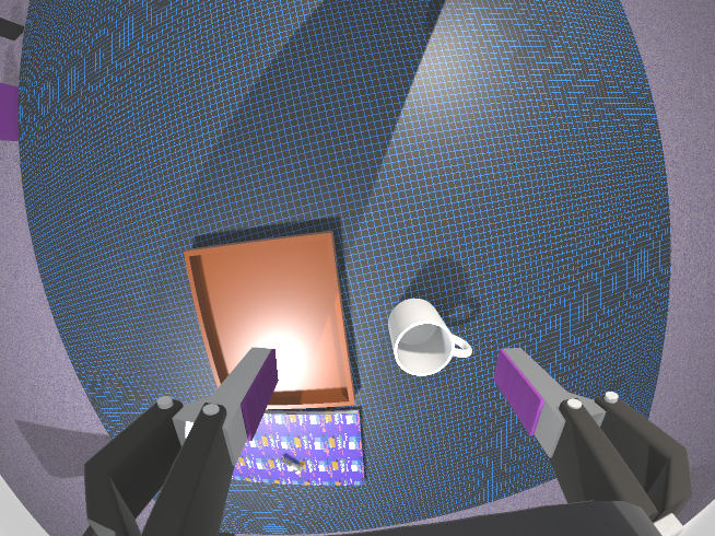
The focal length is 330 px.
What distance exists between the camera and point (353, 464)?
47.6 centimetres

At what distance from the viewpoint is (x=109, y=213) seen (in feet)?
1.319

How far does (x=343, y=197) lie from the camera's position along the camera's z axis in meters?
0.399

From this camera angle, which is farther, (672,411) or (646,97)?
(672,411)

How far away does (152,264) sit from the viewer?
0.418 m

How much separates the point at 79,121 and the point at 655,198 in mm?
956

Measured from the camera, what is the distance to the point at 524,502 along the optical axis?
139.4cm

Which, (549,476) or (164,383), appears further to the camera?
(549,476)

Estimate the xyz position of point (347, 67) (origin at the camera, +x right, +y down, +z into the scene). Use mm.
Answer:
(-14, -249, 363)

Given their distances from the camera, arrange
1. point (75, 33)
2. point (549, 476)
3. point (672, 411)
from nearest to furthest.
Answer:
1. point (75, 33)
2. point (549, 476)
3. point (672, 411)

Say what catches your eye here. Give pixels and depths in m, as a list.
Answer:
- bolt [292, 465]: 0.464 m
- book [305, 445]: 0.467 m
- tray [276, 314]: 0.428 m
- mug [423, 339]: 0.434 m

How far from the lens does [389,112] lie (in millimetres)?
375

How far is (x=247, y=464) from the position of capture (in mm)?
480

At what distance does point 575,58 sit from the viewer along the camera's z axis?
34.8 centimetres

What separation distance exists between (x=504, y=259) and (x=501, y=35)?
1.028 feet

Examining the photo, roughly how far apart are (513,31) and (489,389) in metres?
0.527

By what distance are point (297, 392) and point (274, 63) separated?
44.8 cm

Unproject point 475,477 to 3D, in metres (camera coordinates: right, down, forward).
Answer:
(0.212, 0.385, 0.501)
